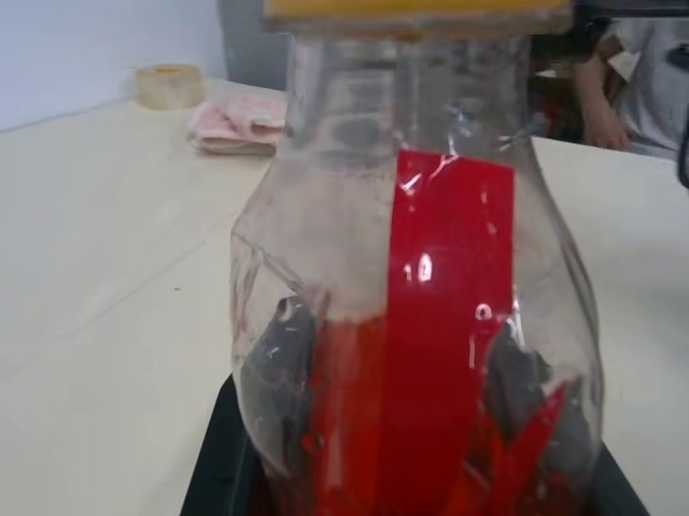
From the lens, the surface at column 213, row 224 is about 37.7 cm away.
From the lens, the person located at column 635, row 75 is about 93.5 cm away.
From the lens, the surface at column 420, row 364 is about 6.9 cm away.
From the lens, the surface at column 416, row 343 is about 7.1 cm away.
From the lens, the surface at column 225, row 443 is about 6.5 cm away.
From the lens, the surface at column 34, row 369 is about 24.9 cm away.
